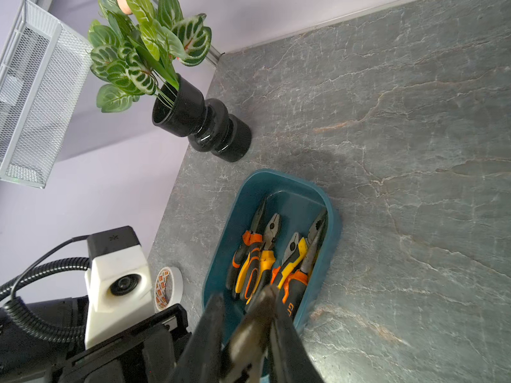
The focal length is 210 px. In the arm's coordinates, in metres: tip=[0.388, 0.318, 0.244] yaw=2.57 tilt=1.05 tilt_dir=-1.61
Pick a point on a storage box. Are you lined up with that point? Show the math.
Storage box: at (265, 185)
Where the gripper would land if lowered straight down: (372, 291)
Error right in the image ≈ -0.120 m
Error up in the image ≈ 0.146 m
Image right, in the arm's axes = (cos(yaw), sin(yaw)) = (cos(2.57), sin(2.57)) = (-0.841, 0.541)
Image up, in the arm's axes = (-sin(yaw), cos(yaw)) = (-0.541, -0.841)
Move = error right × image right + error up × image up = -0.120 × (-0.841, 0.541) + 0.146 × (-0.541, -0.841) = (0.022, -0.188) m
New position = tip + move = (0.388, 0.318) + (0.022, -0.188) = (0.410, 0.130) m
Distance to move = √(0.022² + (-0.188)²) = 0.189 m
Lined up (within 0.02 m)? 0.189 ≥ 0.02, so no
